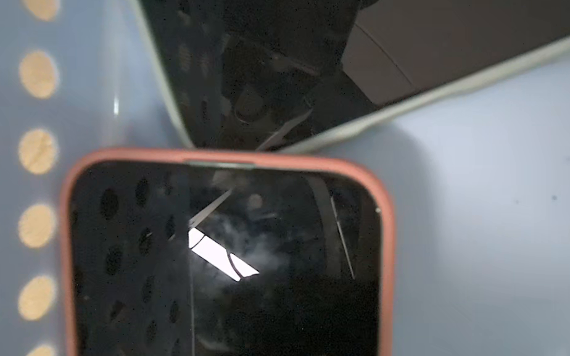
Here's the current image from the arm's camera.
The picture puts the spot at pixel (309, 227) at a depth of 3.9 inches.
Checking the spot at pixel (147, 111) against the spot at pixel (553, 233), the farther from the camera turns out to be the spot at pixel (147, 111).
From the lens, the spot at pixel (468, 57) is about 3.4 inches away.
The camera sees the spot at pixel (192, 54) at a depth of 4.2 inches.
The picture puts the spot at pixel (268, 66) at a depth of 4.0 inches.
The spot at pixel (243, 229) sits 4.0 inches from the camera.
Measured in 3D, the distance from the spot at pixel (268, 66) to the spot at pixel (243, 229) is 1.4 inches.
